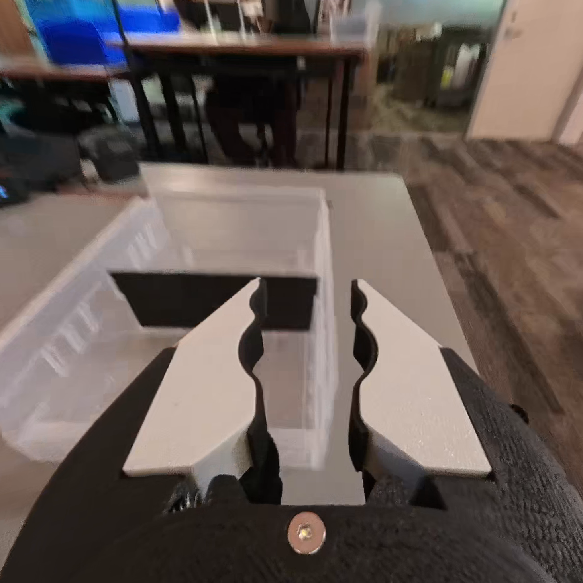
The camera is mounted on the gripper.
Q1. What's the range from the camera to the black divider at (183, 296)?
a. 317 mm b. 541 mm c. 925 mm
A1. a

Q2. What depth would a depth sensor at the camera report for the surface at (130, 103)?
a. 3353 mm b. 7097 mm
A2. a

Q3. what is distance of the surface at (454, 103) to the camera
a. 6954 mm b. 3563 mm
A3. b

Q4. What's the camera depth reading for the surface at (67, 477)?
a. 30 mm b. 62 mm
A4. b

Q5. From where this photo was taken, how far away is the surface at (12, 494)?
a. 364 mm b. 233 mm
A5. b

Q6. I want to know how far the surface at (517, 193) is from the camera.
a. 2424 mm b. 11693 mm c. 5324 mm
A6. a

Q7. Is the camera more than 30 mm away from the surface at (61, 479)?
a. No b. Yes
A7. b

